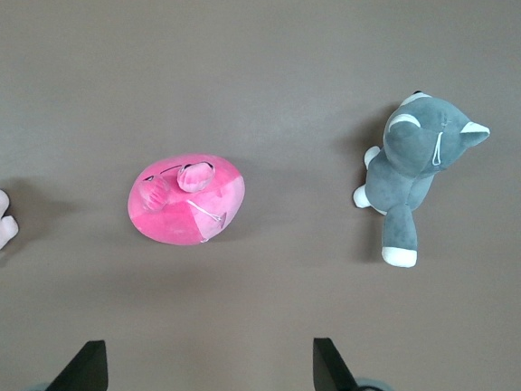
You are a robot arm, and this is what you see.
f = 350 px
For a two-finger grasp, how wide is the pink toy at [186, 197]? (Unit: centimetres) Just about 17.5 centimetres.
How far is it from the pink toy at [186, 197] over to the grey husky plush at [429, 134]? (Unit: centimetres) About 35.0 centimetres apart.
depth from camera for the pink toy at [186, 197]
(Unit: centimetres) I'd estimate 49.8 centimetres.
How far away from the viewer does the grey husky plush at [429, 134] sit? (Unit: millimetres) That's 483 millimetres.
